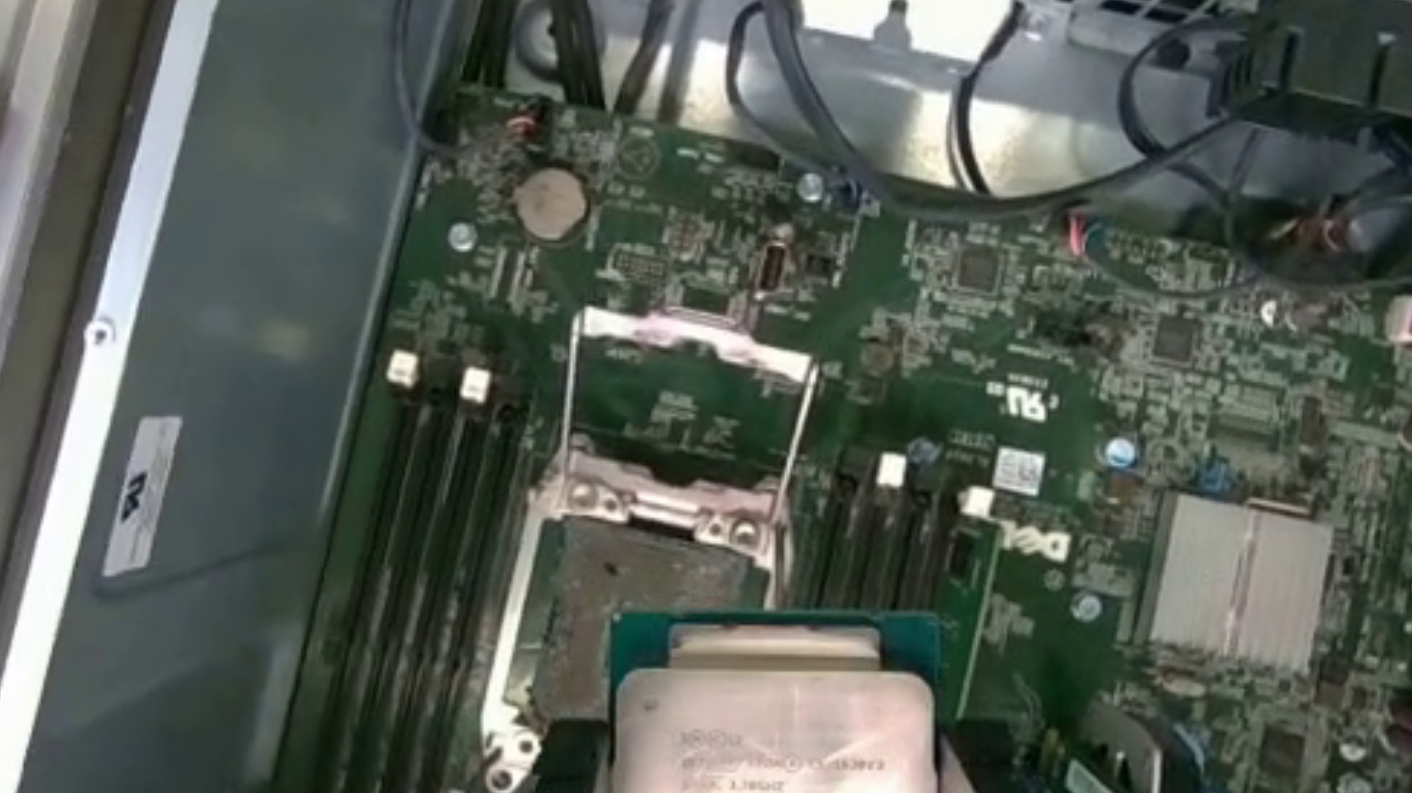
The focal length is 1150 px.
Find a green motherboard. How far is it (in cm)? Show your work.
Pixel: (1158, 502)
Edges: (349, 465), (1395, 694)
Size in pixels = sqrt((1395 - 349)**2 + (694 - 465)**2) = 1071 px
Real size ~ 29.9 cm
Distance = focal length * real size / size in pixels = 1150 * 29.9 / 1071 = 32.1 cm
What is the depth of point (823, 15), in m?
0.25
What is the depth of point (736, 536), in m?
0.32
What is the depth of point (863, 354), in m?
0.32
